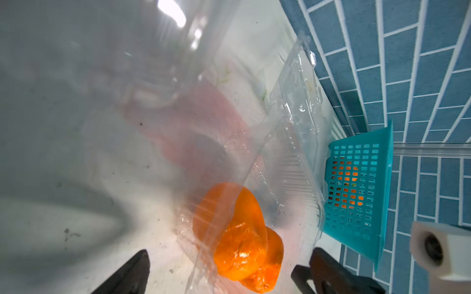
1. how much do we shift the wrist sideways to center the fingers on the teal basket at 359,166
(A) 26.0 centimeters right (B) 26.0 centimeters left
A
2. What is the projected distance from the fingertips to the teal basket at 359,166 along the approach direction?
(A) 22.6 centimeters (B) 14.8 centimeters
A
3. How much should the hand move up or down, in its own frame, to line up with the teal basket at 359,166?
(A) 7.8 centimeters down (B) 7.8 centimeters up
A
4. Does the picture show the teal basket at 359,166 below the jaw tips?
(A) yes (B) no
B
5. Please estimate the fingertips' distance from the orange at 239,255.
0.6 centimeters
